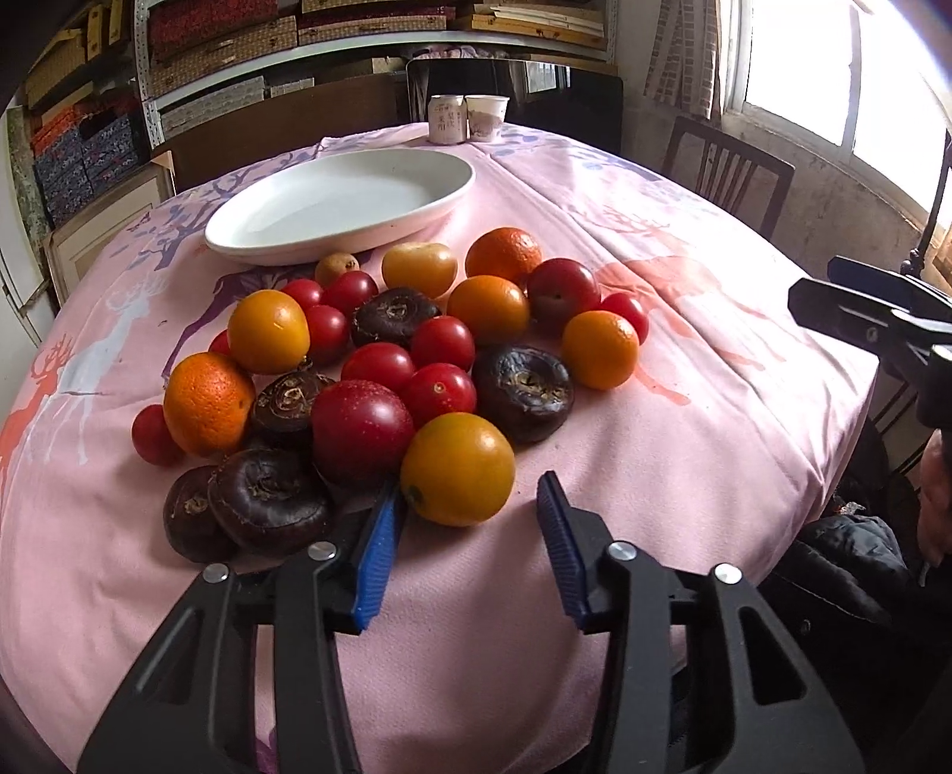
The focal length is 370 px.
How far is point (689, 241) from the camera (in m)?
0.284
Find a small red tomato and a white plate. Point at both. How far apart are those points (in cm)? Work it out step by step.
Small red tomato: at (441, 340), depth ≈ 15.6 cm
White plate: at (362, 200), depth ≈ 32.1 cm
Difference in the image plane ≈ 19.6 cm
Depth difference = 32.1 - 15.6 = 16.5 cm
Distance = sqrt(difference in the image plane^2 + depth difference^2) = sqrt(19.6^2 + 16.5^2) = 25.6 cm
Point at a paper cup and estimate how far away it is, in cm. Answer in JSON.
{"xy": [487, 111], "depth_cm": 47.5}
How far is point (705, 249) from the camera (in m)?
0.276
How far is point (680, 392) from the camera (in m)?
0.158
